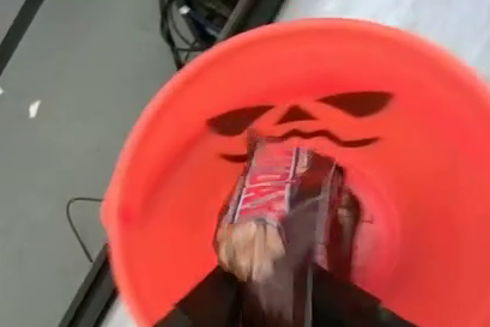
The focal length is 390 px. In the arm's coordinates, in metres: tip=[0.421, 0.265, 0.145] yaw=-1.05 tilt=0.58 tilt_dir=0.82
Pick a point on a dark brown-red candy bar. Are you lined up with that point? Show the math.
Dark brown-red candy bar: at (282, 204)
Spot straight below the gripper: (266, 281)
Gap right in the picture ≈ 0.005 m
Gap up in the picture ≈ 0.018 m
Picture right, in the arm's axes = (cos(yaw), sin(yaw)) = (cos(-1.05), sin(-1.05)) = (0.498, -0.867)
Picture up, in the arm's axes = (-sin(yaw), cos(yaw)) = (0.867, 0.498)
Move = gap right × picture right + gap up × picture up = 0.005 × (0.498, -0.867) + 0.018 × (0.867, 0.498) = (0.018, 0.005) m
Target = tip + move = (0.421, 0.265) + (0.018, 0.005) = (0.439, 0.270) m
Distance to move = √(0.018² + 0.005²) = 0.019 m
Lined up (within 0.02 m)? 0.019 < 0.02, so yes
